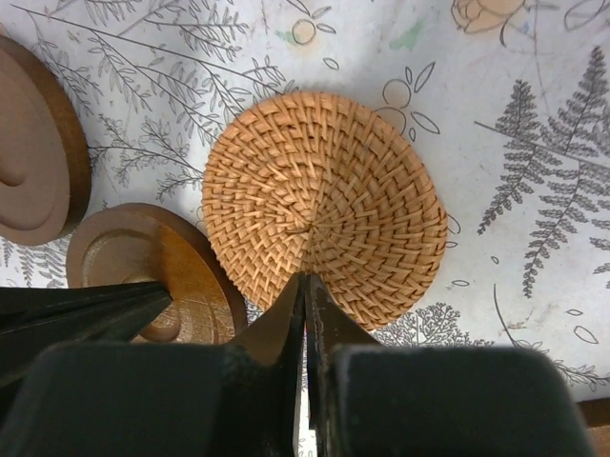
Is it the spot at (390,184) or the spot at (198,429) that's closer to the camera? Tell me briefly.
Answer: The spot at (198,429), I think.
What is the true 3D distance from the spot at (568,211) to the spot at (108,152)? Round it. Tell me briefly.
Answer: Roughly 19 centimetres in a straight line.
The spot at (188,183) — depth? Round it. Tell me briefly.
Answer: The spot at (188,183) sits about 17 centimetres away.
